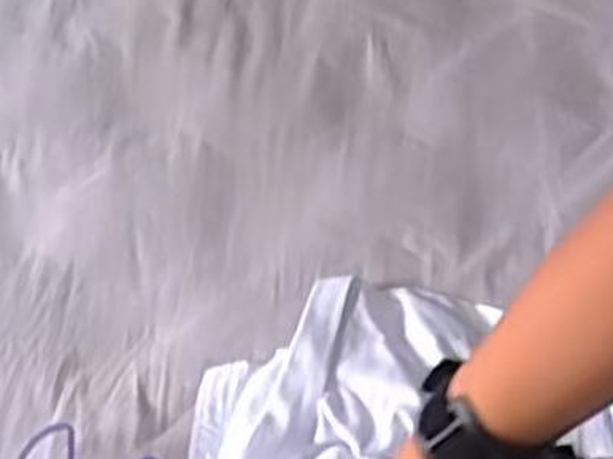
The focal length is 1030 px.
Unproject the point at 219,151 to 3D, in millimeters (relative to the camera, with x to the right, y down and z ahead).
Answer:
(-82, -75, 990)

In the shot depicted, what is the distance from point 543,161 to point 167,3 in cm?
43.3

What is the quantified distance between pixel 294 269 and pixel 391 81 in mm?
231

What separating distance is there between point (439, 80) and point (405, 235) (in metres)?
0.177

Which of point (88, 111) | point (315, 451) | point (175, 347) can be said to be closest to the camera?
point (315, 451)

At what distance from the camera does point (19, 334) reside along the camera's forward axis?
90.4 cm

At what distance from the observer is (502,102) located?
974 mm

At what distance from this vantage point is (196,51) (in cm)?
105.1

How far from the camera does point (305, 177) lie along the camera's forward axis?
96.2 centimetres

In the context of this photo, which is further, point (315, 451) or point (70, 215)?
point (70, 215)

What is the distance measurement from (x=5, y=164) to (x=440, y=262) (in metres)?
0.427

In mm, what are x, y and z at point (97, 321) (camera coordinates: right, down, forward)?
(-178, 77, 908)

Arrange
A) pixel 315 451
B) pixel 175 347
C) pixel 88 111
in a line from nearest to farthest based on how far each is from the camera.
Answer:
pixel 315 451 → pixel 175 347 → pixel 88 111

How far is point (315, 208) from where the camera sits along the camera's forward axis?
0.940 meters

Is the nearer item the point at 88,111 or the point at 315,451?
the point at 315,451

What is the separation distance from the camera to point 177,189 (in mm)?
974

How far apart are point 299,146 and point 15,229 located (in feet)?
0.888

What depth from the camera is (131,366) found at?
877mm

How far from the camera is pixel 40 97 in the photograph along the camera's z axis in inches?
40.83

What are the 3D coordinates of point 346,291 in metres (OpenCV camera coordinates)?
(0.034, 0.050, 0.858)

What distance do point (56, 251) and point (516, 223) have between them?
414 millimetres

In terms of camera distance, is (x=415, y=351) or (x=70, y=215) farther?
(x=70, y=215)

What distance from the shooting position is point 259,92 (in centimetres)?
102.3
